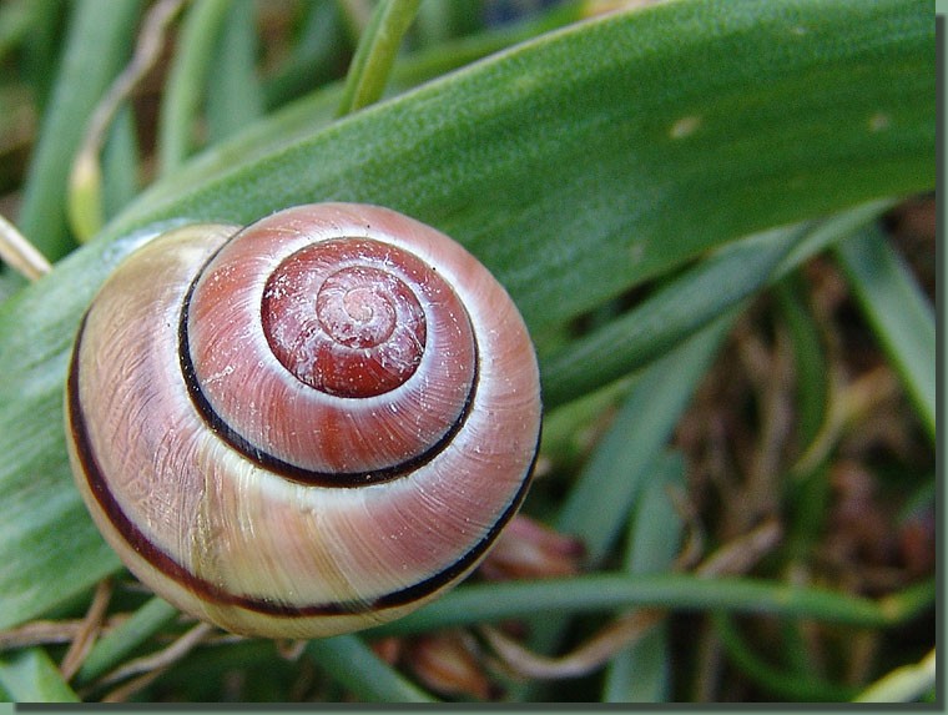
What's the camera depth reading for the snail shell? Use centimetres. Answer in JSON.
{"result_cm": 6}
What's the actual width across the snail shell? Use centimetres. Answer in JSON.
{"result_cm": 2}
